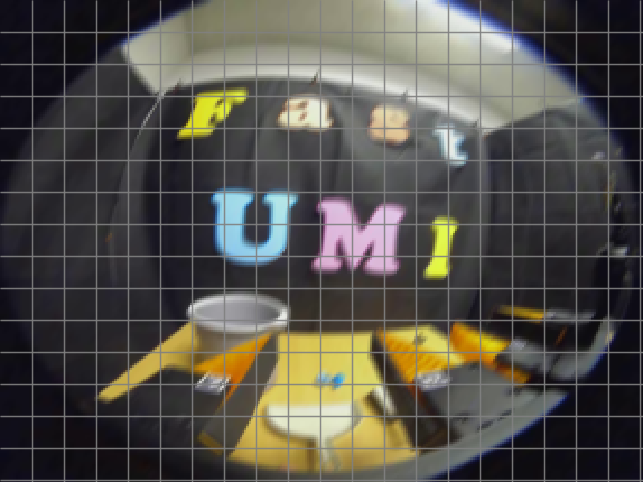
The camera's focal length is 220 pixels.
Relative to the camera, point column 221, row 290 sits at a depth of 78.1cm.
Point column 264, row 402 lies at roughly 39.5cm from the camera.
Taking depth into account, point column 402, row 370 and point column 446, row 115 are 132.8cm apart.
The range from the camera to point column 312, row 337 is 84.5cm.
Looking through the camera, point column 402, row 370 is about 8.1cm away.
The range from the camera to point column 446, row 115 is 84.2cm.
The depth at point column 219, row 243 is 76.8cm.
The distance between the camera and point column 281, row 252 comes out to 79.8cm.
